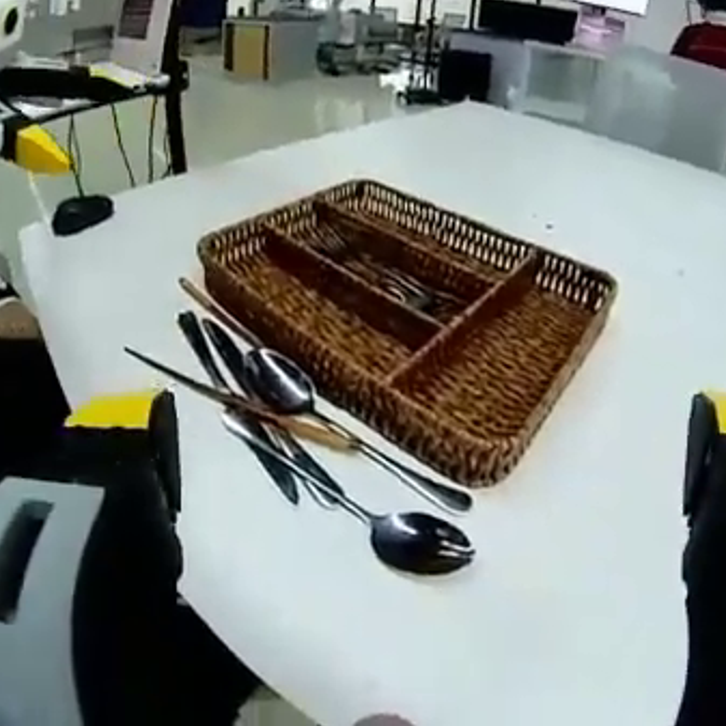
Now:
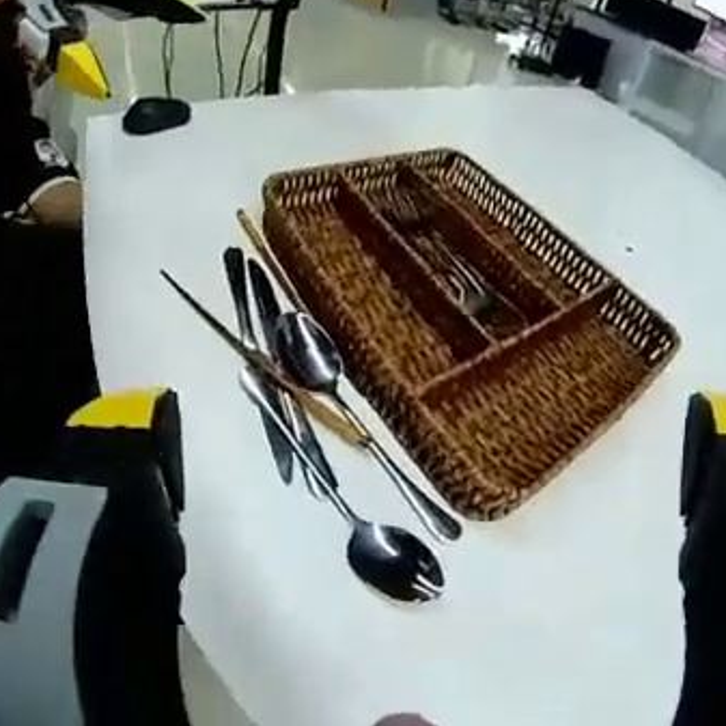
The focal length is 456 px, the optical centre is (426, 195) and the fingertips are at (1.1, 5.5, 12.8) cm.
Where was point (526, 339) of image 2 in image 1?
[472, 316]
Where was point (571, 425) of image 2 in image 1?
[540, 382]
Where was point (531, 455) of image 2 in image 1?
[511, 417]
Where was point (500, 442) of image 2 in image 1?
[479, 413]
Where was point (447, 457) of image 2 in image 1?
[433, 436]
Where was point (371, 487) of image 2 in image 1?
[374, 484]
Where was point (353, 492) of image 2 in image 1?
[358, 492]
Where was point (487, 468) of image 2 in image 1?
[475, 440]
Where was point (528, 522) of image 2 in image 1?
[529, 480]
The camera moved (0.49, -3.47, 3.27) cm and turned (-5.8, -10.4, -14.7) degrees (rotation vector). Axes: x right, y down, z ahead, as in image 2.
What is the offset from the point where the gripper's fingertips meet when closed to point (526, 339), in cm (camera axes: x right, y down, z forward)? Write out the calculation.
In image 1: (472, 316)
Lens distortion: small
Without the rotation = (472, 316) rotated by (5.8, 10.4, 14.7) degrees = (528, 289)
Shift in y = 289 - 339 = -50 px
Pixels from centre = 289 - 195 = 94 px
Depth = (focal length * move down - pixels from centre * move ahead) / shift = (456 * (-3.47) - 94 * 3.27) / (-50) = (-1582.32 - 307.38) / (-50) = -1889.7 / (-50) = 37.8 cm
Right of the camera ≈ 8.8 cm
Down from the camera ≈ 12.6 cm
Offset = (right, down, depth) - fingertips = (8.8, 12.6, 37.8) - (1.1, 5.5, 12.8) = (7.7, 7.1, 25.0) cm
Would the fingertips close on that exact spot? no
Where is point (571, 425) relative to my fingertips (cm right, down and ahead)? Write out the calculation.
In image 1: (540, 382)
Lens distortion: too large to triangulate
Depth by eye ≈ 32.3 cm
Right of the camera ≈ 11.8 cm
Down from the camera ≈ 18.7 cm
Offset = (right, down, depth) - fingertips = (11.8, 18.7, 32.3) - (1.1, 5.5, 12.8) = (10.7, 13.2, 19.5) cm
Would the fingertips close on that exact spot? no
